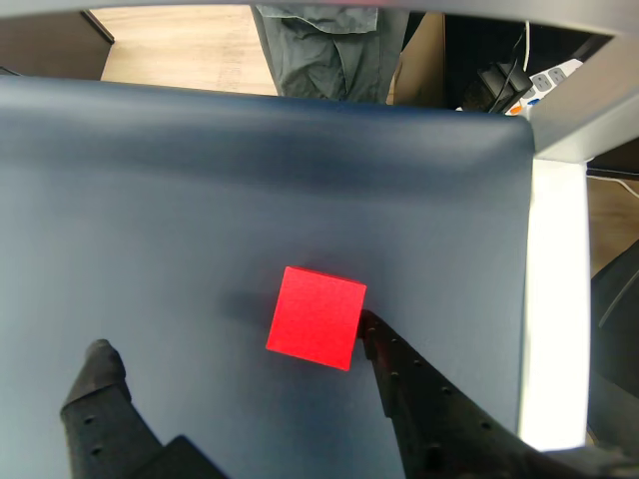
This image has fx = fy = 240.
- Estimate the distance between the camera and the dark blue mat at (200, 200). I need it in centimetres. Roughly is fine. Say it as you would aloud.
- Fourteen centimetres.
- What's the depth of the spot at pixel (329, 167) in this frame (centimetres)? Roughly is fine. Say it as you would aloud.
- Fourteen centimetres.
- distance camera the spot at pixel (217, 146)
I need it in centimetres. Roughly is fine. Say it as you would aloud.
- Fourteen centimetres.
